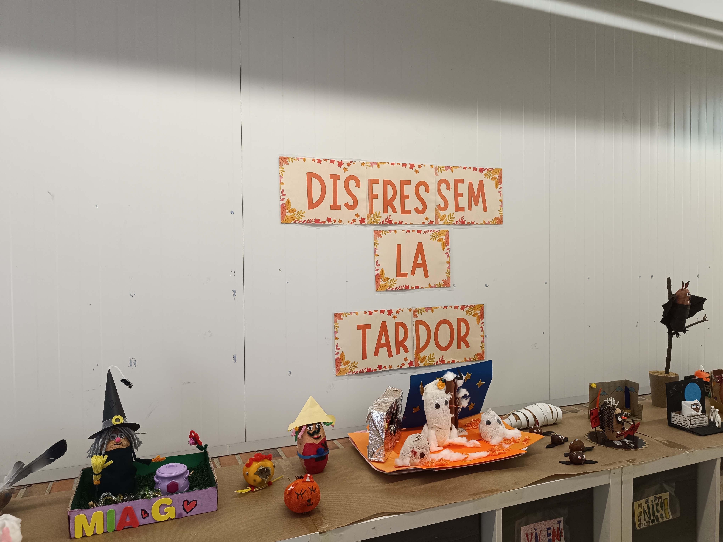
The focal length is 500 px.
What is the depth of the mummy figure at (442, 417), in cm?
141.0
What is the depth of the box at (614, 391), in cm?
167.5
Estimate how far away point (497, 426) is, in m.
1.41
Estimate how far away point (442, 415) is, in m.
1.36
